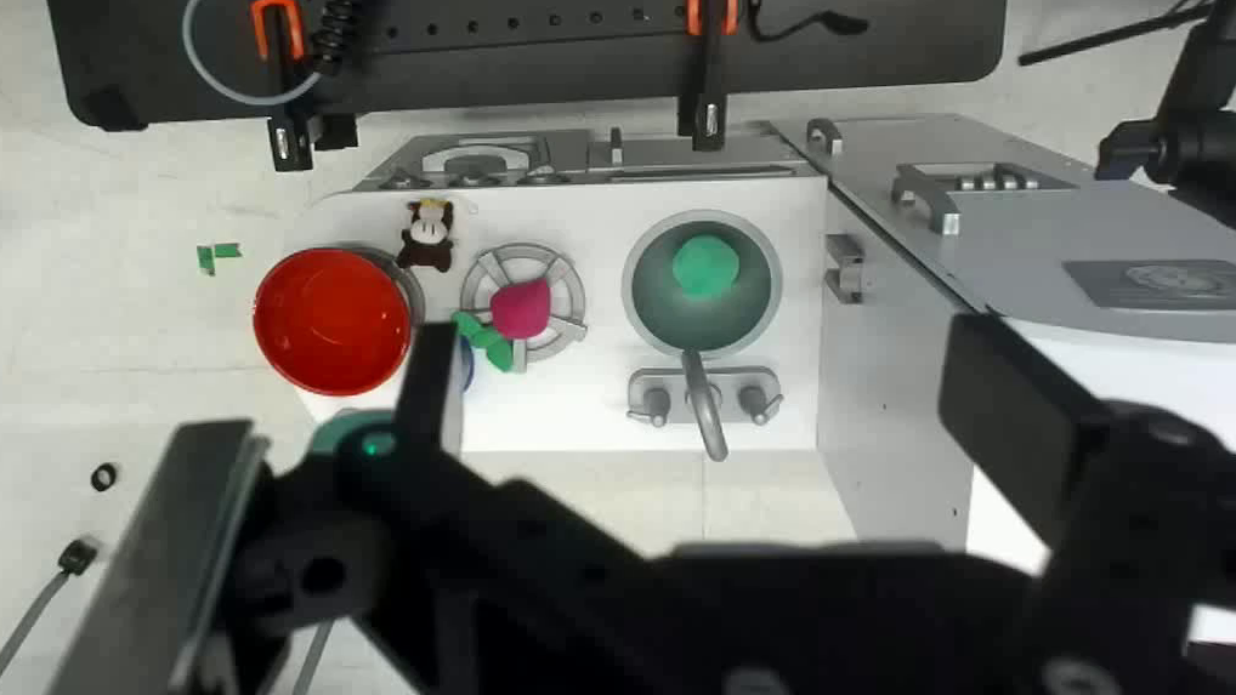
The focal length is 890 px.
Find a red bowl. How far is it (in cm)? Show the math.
Location: (333, 314)
Edges: (254, 322), (410, 322)
Size in the image = 410 - 254 = 156 px
Actual size ≈ 15.7 cm
Distance = focal length × actual size / size in the image = 890 × 15.7 / 156 = 89.6 cm
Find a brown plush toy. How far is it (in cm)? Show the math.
Location: (425, 238)
Edges: (424, 265), (432, 199)
Size in the image = √((432 - 424)² + (265 - 199)²) = 66 px
Actual size ≈ 6.8 cm
Distance = focal length × actual size / size in the image = 890 × 6.8 / 66 = 91.7 cm
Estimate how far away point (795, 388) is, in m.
0.936
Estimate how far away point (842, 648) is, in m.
0.083
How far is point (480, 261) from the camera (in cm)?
93.2
